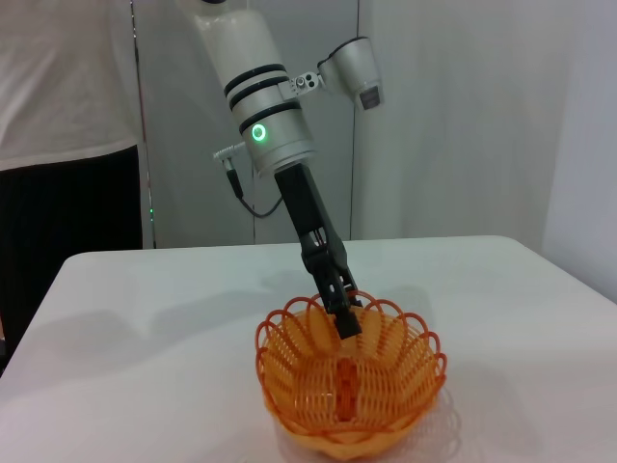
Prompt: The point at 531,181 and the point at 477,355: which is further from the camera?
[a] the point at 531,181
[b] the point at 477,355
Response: [a]

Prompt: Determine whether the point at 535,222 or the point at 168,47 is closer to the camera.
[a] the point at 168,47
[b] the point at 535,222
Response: [b]

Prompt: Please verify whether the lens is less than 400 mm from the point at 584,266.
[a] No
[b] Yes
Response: [a]

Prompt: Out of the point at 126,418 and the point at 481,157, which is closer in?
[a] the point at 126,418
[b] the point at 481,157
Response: [a]

